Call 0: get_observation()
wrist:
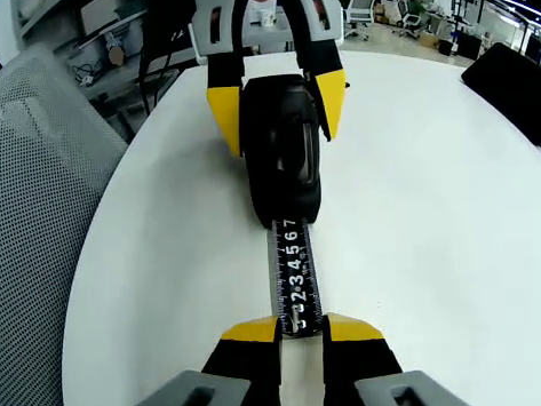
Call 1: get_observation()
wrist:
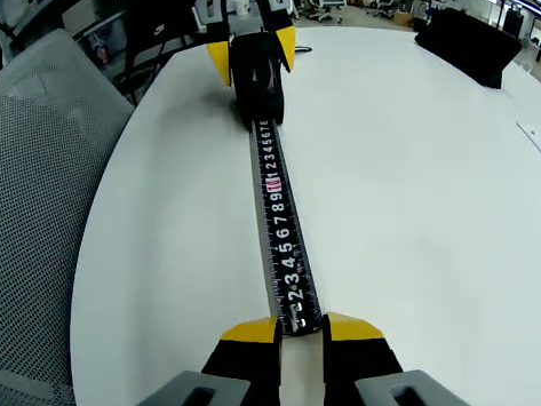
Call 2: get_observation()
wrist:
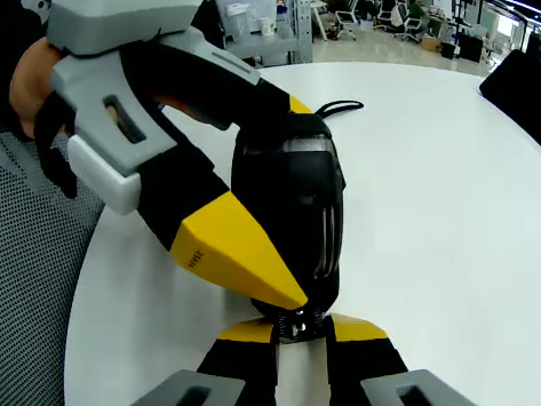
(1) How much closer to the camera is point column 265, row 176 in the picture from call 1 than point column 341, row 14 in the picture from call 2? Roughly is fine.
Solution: 111 inches
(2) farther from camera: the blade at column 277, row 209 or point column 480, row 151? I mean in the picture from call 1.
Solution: point column 480, row 151
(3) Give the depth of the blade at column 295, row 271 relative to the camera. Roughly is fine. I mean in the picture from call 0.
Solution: 5 inches
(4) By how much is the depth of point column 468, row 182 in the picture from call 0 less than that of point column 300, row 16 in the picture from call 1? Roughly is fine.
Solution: 120 inches
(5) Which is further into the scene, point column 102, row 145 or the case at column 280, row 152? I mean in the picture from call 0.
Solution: point column 102, row 145
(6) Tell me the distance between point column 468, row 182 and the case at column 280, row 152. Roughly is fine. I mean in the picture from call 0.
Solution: 7 inches
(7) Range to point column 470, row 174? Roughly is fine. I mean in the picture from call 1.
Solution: 7 inches
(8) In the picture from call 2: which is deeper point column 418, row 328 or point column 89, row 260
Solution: point column 89, row 260
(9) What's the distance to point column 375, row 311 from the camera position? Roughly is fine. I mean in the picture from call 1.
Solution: 5 inches
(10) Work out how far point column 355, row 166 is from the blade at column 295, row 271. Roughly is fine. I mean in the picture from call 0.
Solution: 5 inches
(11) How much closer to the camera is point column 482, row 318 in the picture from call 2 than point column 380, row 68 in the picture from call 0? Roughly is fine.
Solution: 10 inches
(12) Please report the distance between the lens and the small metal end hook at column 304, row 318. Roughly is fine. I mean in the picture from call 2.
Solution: 4 inches
